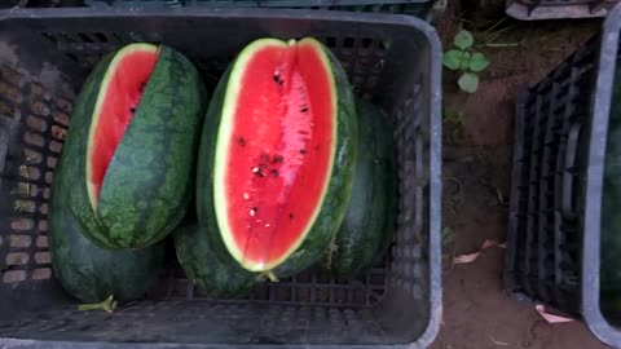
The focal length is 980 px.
0.1 meters: is the small plant @ (466, 61) wider than that? Yes or no?
Answer: no
Not the length, the width: how wide is the watermelon @ (277, 157)? Tell me briefly.
Answer: Something like 0.18 meters.
Which of the small plant @ (466, 61) and the watermelon stem end @ (100, 305) is the physically bigger object? Tell me briefly.
Answer: Looks like the small plant.
The fallen leaf @ (478, 252) or the watermelon @ (277, 157): which one's larger? Answer in a sentence.
Answer: I'd go with the watermelon.
What depth would a depth sensor at the camera report for the fallen leaf @ (478, 252)? Answer in a sentence.
Answer: I'd estimate 1.57 meters.
